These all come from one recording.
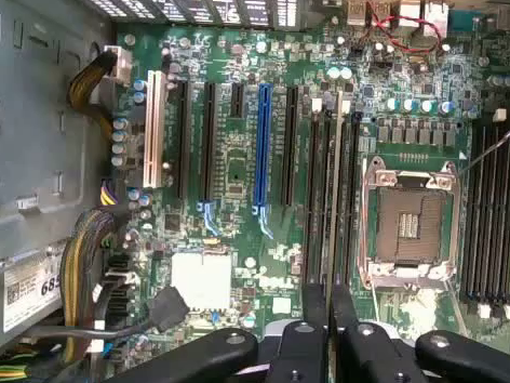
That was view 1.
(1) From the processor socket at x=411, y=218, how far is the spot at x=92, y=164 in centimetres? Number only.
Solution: 23.9
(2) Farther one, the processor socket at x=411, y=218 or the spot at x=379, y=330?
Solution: processor socket at x=411, y=218
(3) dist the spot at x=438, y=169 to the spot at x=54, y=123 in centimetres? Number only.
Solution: 26.7
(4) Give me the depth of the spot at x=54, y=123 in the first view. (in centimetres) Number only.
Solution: 26.5
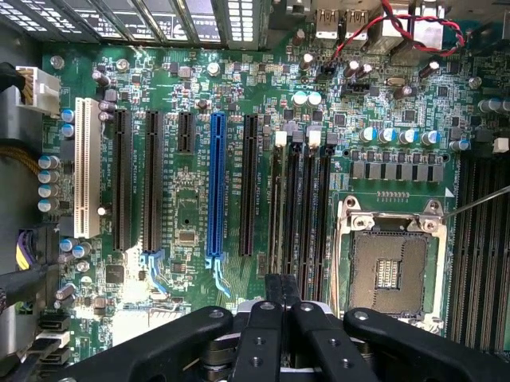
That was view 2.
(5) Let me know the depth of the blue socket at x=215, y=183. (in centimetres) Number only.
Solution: 19.7
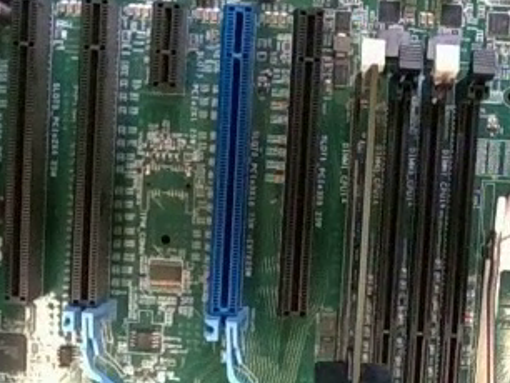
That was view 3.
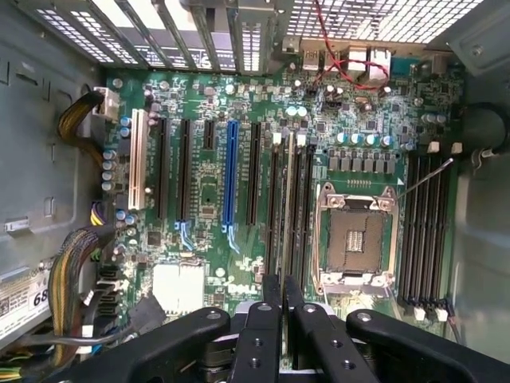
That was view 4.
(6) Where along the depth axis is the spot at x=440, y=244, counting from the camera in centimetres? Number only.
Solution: 28.3
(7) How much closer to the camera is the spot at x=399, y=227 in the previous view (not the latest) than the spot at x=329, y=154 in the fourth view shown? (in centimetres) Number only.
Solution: 8.8
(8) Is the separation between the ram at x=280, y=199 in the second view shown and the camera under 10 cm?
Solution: no
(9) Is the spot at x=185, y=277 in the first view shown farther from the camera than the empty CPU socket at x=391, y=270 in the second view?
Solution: yes
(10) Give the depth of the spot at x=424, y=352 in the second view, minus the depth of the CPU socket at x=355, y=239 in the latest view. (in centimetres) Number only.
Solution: -20.1
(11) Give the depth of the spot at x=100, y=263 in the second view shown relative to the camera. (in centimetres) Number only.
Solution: 20.5
